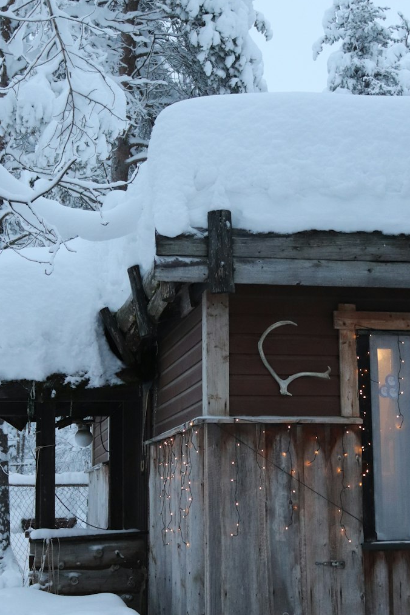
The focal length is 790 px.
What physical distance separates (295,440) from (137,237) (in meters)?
2.17

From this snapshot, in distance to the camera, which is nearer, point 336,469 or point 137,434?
point 336,469

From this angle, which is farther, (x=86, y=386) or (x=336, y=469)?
(x=86, y=386)

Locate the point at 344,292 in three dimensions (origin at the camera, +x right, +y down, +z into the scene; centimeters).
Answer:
(106, -11, 604)

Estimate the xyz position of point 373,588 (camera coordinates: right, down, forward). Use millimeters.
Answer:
(1238, 2063, 5754)

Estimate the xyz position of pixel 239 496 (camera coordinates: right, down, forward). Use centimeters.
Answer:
(24, 134, 559)

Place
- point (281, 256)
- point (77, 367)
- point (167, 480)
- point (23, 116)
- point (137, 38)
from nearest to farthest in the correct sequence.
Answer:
point (281, 256), point (167, 480), point (77, 367), point (23, 116), point (137, 38)

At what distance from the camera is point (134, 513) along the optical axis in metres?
10.2

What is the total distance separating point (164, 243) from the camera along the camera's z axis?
5111 millimetres

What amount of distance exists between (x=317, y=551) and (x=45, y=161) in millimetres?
10136

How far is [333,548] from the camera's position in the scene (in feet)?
18.7

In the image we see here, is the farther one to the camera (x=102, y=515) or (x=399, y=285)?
(x=102, y=515)

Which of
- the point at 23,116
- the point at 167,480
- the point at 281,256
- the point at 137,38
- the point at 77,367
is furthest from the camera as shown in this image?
the point at 137,38

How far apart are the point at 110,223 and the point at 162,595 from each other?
11.4ft

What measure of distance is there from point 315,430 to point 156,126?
2.48 m

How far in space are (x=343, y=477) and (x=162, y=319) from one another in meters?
2.37

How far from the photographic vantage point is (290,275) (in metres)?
5.40

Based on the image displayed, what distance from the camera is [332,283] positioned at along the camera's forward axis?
548 centimetres

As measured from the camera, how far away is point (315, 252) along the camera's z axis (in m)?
5.41

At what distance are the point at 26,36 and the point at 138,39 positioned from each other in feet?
7.27

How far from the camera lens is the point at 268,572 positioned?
219 inches

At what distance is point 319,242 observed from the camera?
540cm

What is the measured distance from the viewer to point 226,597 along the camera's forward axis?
17.9 ft
